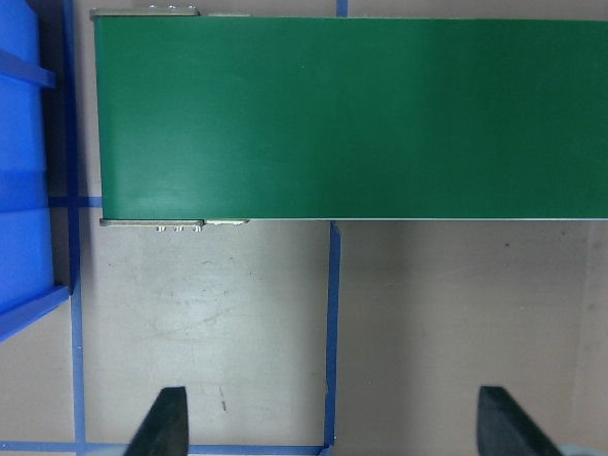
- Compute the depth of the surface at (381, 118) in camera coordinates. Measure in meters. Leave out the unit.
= 0.358
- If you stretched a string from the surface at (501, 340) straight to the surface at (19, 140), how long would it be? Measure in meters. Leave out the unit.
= 0.458
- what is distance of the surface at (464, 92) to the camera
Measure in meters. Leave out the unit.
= 0.358
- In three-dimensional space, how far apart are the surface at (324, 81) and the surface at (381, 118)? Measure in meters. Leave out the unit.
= 0.051
